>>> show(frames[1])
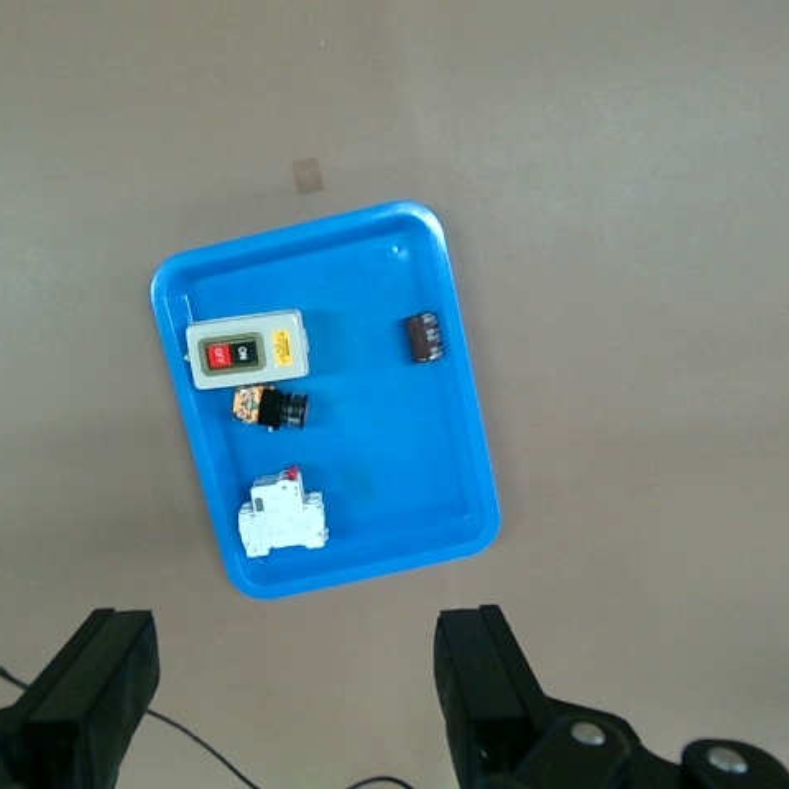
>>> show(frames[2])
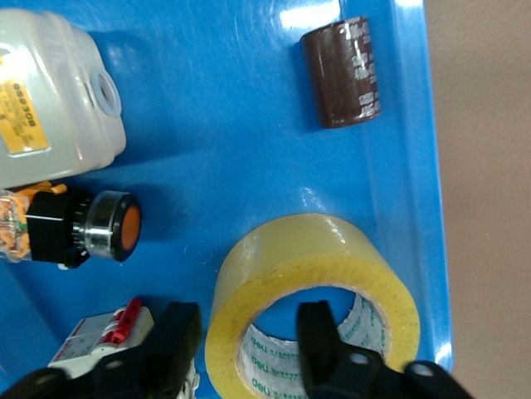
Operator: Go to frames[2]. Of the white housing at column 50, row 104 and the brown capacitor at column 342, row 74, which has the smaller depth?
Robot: white housing
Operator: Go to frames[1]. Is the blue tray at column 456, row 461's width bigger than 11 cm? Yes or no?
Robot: yes
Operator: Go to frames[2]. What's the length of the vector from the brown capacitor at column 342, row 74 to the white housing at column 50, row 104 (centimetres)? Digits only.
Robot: 11.3
